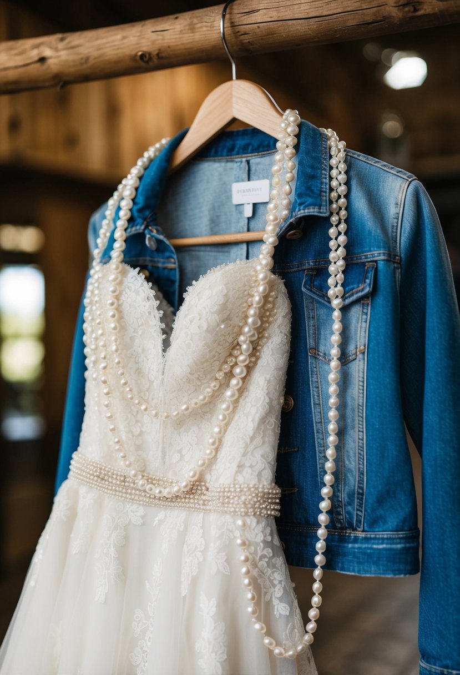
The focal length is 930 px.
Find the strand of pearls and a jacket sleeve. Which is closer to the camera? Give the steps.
Strand of pearls: pixel (332, 412), depth: about 100.1 cm
Jacket sleeve: pixel (77, 374), depth: about 119.6 cm
Depths: 100.1 < 119.6
Closer to the camera: strand of pearls
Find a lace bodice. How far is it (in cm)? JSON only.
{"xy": [191, 377], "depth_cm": 102.0}
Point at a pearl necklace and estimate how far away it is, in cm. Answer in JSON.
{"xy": [241, 348], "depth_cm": 101.5}
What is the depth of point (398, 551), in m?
0.981
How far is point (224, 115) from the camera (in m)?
1.092
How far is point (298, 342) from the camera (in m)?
1.049
